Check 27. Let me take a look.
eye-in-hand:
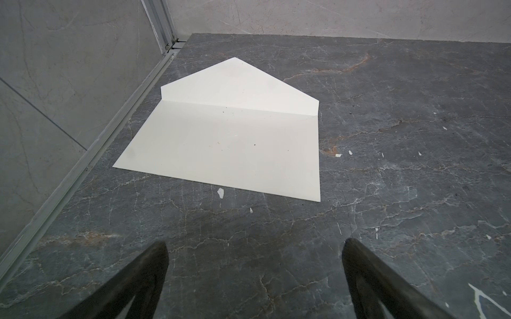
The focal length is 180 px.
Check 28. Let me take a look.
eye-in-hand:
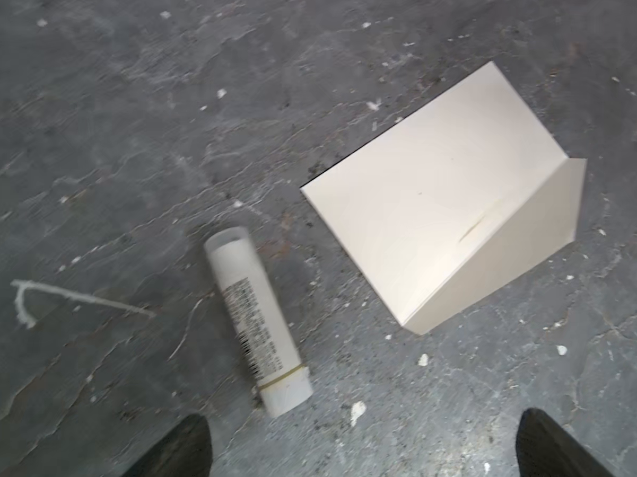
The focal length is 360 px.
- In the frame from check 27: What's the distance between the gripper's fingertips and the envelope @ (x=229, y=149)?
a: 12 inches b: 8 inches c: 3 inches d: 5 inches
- d
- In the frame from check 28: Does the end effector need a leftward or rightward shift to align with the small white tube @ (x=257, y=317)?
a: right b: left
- b
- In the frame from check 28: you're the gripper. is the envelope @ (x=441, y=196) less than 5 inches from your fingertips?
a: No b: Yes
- a
